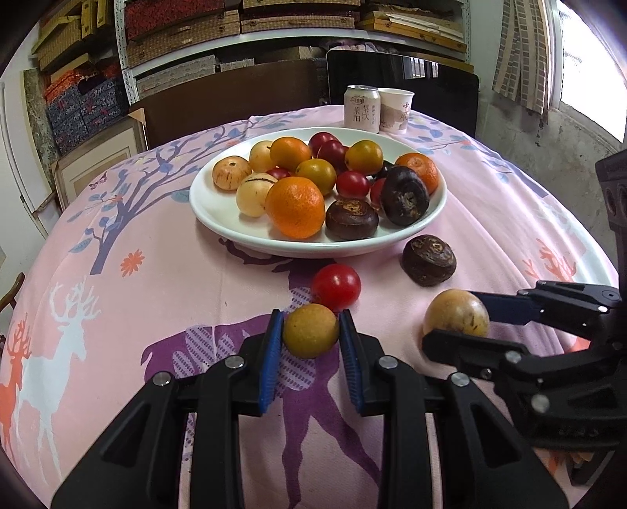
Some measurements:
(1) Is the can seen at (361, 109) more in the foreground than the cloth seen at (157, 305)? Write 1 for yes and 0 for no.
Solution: 0
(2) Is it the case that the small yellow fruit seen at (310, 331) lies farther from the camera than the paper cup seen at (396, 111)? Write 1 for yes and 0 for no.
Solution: 0
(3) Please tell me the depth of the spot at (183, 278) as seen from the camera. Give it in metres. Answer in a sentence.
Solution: In camera coordinates, the spot at (183, 278) has a depth of 0.177 metres.
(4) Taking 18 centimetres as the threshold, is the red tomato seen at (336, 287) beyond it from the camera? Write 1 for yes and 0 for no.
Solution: 0
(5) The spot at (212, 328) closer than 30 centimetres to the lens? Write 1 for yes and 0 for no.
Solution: 1
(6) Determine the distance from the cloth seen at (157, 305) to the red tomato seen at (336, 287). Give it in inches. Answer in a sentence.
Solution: Measured in 3D, the distance from the cloth seen at (157, 305) to the red tomato seen at (336, 287) is 5.5 inches.
